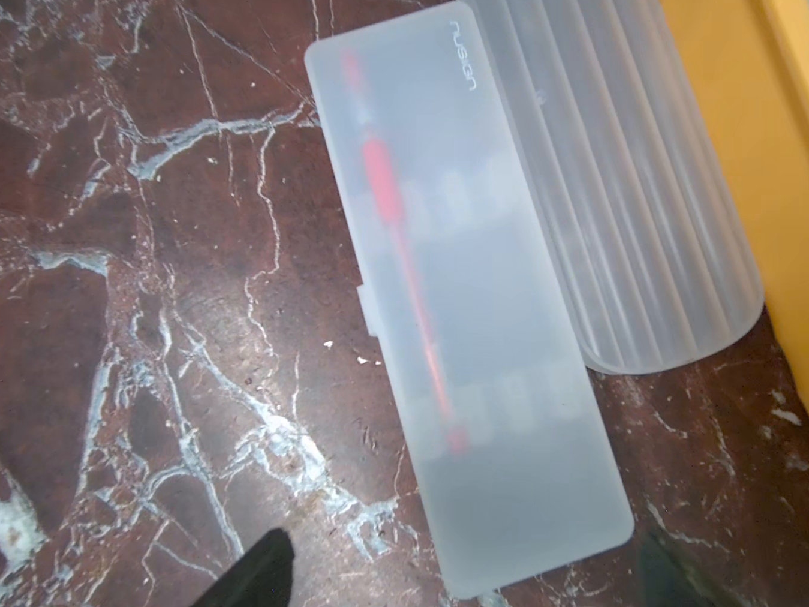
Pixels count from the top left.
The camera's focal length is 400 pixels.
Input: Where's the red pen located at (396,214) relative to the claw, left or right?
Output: left
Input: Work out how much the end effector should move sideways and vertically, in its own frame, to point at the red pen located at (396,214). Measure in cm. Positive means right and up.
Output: -2.6, 5.3
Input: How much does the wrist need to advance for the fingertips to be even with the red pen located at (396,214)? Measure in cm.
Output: 8.9
